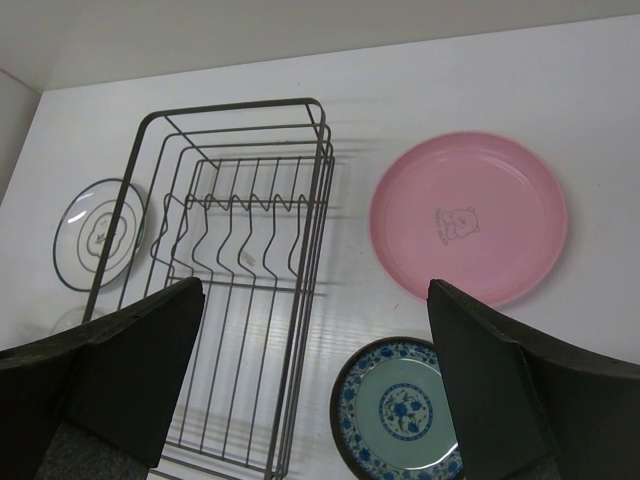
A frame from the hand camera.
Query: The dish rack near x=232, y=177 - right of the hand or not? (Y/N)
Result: N
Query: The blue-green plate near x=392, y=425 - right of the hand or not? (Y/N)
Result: Y
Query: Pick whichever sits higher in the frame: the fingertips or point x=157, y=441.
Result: In the frame, the fingertips appear higher than point x=157, y=441.
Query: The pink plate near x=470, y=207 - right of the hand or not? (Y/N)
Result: Y
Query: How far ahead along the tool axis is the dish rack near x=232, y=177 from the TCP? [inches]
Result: 13.5 in ahead.
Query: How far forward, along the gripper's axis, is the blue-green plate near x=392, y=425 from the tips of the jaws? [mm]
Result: 28 mm along the approach axis.
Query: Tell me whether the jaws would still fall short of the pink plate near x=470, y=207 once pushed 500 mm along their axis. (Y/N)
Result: N
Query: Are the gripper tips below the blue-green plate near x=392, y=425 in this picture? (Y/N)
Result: N.
